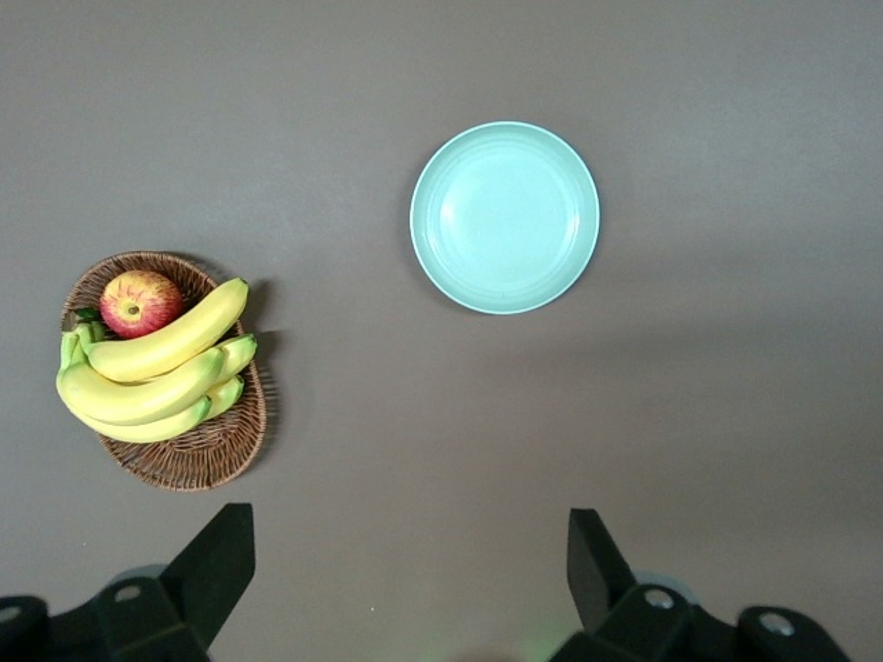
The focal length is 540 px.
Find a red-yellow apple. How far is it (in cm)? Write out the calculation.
Position in the image: (140, 302)
Opposite edges: (103, 319), (173, 284)
Size in the image = sqrt((173 - 103)^2 + (319 - 284)^2) = 78 px
Real size ≈ 7.5 cm
Distance from the camera = focal length * real size / size in the image = 540 * 7.5 / 78 = 51.9 cm
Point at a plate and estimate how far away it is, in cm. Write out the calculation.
Position in the image: (504, 203)
Opposite edges: (504, 122), (504, 313)
Size in the image = 313 - 122 = 191 px
Real size ≈ 19.7 cm
Distance from the camera = focal length * real size / size in the image = 540 * 19.7 / 191 = 55.7 cm
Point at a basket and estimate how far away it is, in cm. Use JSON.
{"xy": [203, 458], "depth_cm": 62.3}
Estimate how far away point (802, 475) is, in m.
0.64
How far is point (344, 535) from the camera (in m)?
0.66
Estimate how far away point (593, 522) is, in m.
0.14
